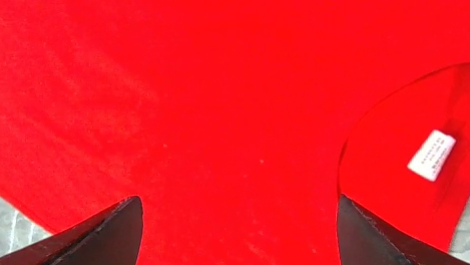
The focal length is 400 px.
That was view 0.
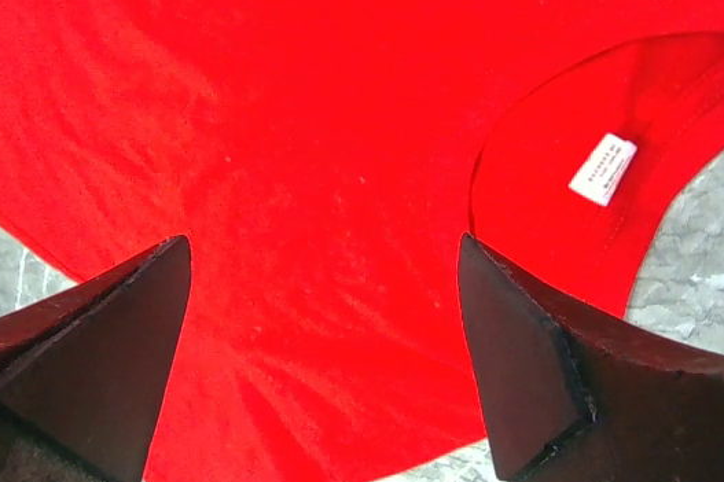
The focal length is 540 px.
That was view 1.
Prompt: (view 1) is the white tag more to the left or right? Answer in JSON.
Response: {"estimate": "right"}

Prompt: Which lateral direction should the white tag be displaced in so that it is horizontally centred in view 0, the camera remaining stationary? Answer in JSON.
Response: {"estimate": "left"}

